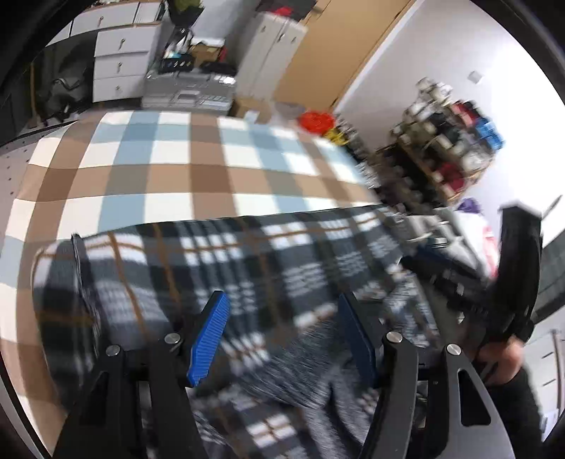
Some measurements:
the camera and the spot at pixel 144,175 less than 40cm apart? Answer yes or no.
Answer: yes
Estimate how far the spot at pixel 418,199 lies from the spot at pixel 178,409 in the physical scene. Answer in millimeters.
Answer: Roughly 1365mm in a straight line.
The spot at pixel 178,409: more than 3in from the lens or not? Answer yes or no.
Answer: no
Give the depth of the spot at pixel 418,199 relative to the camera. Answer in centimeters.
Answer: The depth is 109.2cm.
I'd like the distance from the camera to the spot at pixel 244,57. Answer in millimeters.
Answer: 786mm.
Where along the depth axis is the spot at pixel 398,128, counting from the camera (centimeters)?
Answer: Close to 107.7cm.
